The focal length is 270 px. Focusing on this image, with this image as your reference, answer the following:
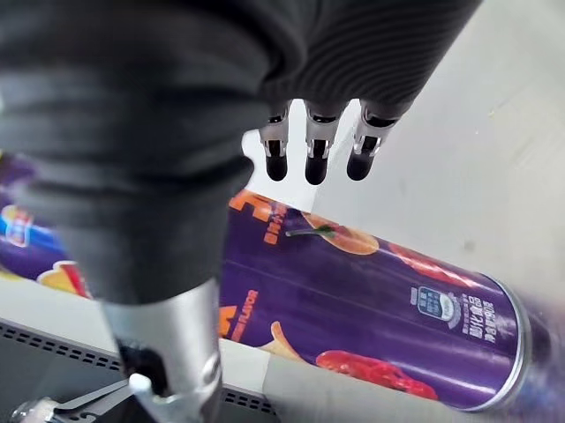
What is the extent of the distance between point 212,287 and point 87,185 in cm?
3.5

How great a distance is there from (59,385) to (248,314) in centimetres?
60.1

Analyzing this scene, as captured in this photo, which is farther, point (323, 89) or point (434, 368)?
point (434, 368)

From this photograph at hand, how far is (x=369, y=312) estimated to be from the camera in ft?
0.33

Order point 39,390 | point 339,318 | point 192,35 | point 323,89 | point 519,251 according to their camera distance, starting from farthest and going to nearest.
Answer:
point 39,390 > point 519,251 > point 339,318 > point 323,89 > point 192,35

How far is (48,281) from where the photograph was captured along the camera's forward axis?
0.299ft

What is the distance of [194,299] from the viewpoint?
63 mm

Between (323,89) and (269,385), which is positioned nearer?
(323,89)

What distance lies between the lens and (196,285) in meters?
0.06

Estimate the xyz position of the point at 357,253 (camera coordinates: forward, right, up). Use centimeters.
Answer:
(11.0, 3.4, -1.3)

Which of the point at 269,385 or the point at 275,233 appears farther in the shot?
the point at 269,385

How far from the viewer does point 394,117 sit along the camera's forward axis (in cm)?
10.2

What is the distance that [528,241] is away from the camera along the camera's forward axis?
5.52 inches

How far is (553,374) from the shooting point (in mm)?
105

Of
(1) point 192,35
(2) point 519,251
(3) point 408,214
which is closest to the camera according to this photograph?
(1) point 192,35

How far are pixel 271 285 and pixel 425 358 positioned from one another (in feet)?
0.22

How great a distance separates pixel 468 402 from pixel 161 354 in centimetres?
12.7

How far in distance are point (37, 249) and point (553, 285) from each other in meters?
0.21

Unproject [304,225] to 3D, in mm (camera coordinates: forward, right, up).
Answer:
(111, 12, -1)

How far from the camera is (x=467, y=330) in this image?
10.6 cm

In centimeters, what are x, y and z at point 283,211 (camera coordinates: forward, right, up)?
(11.3, 0.3, 0.4)

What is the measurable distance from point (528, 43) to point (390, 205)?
16.9 cm

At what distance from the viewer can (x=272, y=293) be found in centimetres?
9.5
